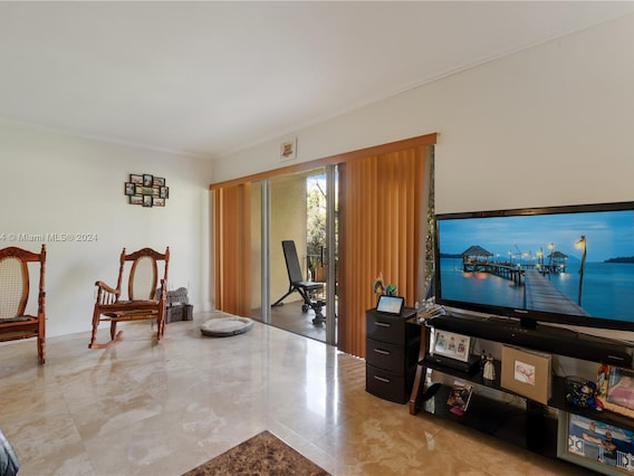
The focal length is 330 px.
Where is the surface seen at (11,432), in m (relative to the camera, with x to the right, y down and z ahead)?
(-1.83, 1.17, 1.92)

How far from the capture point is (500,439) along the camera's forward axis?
1850 millimetres

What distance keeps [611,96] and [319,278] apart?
4119 mm

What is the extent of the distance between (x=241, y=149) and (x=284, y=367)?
311 centimetres

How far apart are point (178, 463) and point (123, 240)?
3442 mm

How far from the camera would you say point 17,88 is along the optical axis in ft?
9.14

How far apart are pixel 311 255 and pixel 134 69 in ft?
11.8

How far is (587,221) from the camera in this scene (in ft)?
5.75

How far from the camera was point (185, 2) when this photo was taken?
1.77 meters

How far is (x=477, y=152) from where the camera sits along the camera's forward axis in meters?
2.41

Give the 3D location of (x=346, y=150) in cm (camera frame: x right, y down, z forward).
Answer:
(29, -87, 324)

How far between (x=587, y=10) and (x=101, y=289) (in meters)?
4.60

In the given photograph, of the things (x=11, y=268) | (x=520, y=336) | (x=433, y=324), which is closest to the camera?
(x=520, y=336)

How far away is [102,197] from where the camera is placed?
4.16 m

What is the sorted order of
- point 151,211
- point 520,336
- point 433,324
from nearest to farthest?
point 520,336 → point 433,324 → point 151,211

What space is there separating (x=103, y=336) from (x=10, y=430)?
1995 mm

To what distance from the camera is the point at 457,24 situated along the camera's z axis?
6.49 feet

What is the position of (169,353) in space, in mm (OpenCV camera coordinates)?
(-1488, 1159, 3253)

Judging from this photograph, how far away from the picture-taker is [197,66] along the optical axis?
8.00ft

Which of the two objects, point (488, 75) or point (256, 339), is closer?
point (488, 75)

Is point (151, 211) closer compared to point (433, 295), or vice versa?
point (433, 295)

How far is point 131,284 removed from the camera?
13.3 ft

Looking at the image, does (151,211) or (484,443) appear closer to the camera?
(484,443)
